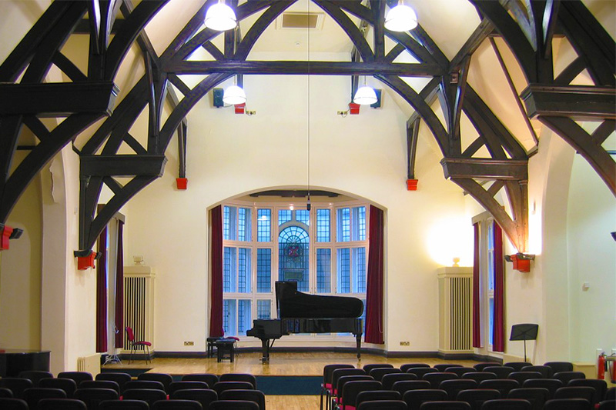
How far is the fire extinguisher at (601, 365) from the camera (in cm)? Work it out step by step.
Edge pixels: (601, 351), (601, 380)
Physical size: about 39.6 cm
Apparent size = 380 - 351 = 29 px
Focal length: about 680 px
Depth = focal length * physical size / apparent size = 680 * 39.6 / 29 = 928.6 cm
